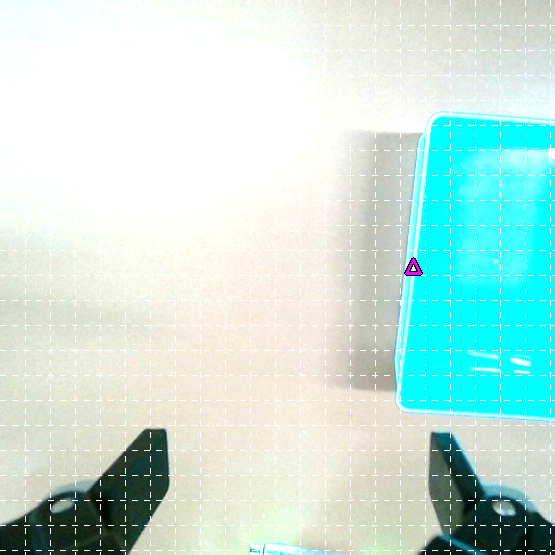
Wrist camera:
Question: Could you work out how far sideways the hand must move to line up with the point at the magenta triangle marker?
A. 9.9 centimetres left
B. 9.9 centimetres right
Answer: B

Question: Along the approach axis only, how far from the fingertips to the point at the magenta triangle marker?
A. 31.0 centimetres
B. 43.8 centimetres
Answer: A

